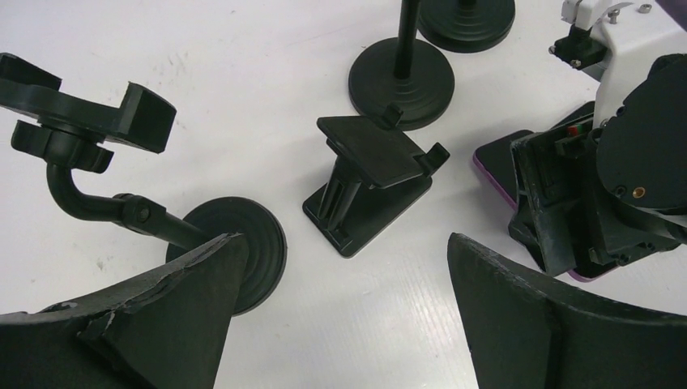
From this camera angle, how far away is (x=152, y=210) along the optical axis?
0.663 ft

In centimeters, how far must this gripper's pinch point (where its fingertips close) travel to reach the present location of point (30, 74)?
15.6

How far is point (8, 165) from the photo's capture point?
39.0 centimetres

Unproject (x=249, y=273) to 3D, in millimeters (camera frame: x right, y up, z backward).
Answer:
(-89, -67, -315)

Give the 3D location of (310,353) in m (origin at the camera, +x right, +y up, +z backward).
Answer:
(-0.032, -0.134, -0.302)

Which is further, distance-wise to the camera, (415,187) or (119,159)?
(119,159)

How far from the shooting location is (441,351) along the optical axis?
0.295 metres

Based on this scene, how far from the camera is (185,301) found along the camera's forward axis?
9.6 cm

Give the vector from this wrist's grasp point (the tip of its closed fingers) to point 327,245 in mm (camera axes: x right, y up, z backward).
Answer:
(-18, -26, -183)

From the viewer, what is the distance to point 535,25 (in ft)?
1.308

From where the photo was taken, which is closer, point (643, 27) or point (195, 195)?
point (643, 27)

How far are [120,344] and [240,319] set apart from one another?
26.5 centimetres

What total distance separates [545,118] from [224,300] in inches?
14.17

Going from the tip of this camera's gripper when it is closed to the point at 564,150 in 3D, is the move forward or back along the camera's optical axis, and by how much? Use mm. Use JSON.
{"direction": "forward", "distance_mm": 66}

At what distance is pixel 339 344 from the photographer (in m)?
0.302

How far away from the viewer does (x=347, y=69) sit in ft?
1.305

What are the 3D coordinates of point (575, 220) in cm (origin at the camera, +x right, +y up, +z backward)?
(15.0, -1.4, -23.0)

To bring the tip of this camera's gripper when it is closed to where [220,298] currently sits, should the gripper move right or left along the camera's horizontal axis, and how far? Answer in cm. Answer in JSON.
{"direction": "left", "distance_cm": 4.3}

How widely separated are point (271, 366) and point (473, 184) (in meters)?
0.249

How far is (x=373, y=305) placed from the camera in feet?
1.020

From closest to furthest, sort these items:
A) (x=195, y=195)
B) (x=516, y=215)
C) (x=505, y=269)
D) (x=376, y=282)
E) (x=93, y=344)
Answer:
1. (x=93, y=344)
2. (x=505, y=269)
3. (x=516, y=215)
4. (x=376, y=282)
5. (x=195, y=195)

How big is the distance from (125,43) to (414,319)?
473mm

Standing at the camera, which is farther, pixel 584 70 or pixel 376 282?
pixel 376 282

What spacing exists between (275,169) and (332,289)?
13.4cm

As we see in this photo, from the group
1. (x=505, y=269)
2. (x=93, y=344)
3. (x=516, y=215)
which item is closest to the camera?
(x=93, y=344)

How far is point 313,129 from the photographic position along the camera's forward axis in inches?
14.74

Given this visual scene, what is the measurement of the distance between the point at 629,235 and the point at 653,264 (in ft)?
0.440
